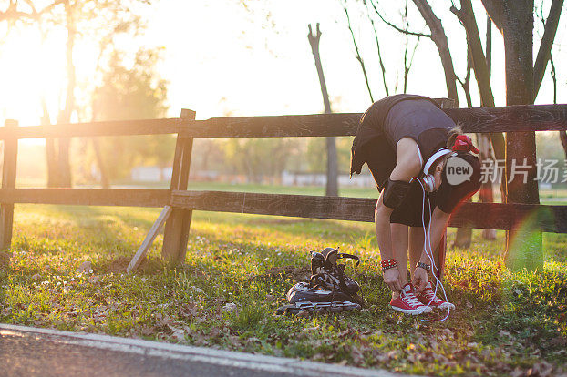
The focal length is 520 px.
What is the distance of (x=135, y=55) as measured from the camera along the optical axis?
92.8 feet

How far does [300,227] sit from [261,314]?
10.4m

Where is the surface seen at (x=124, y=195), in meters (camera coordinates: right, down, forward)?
(-1.83, 0.08, 5.95)

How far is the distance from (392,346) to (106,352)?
1.79m

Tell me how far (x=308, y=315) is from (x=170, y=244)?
2338 mm

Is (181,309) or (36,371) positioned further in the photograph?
(181,309)

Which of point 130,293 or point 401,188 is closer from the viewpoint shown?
point 401,188

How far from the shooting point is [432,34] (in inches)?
311

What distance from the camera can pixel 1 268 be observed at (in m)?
5.78

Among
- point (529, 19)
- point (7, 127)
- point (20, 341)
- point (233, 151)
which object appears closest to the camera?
point (20, 341)

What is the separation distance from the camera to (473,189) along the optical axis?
11.5 ft

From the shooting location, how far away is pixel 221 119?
17.7 ft

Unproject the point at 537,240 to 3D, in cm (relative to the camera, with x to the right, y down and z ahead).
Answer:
(232, 48, 473)

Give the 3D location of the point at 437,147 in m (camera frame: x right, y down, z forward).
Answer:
(1.06, -0.29, 3.56)

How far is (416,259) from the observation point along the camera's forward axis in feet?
13.8

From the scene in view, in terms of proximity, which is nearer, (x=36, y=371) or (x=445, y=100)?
(x=36, y=371)

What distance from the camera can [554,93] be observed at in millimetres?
11068

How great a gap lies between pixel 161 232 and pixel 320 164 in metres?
65.0

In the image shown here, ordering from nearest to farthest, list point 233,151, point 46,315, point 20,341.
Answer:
point 20,341 → point 46,315 → point 233,151

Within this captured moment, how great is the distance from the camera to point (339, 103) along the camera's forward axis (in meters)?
26.0

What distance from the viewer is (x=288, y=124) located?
5.00 metres

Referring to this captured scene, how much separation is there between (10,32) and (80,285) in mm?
22201

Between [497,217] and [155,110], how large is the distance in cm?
4070
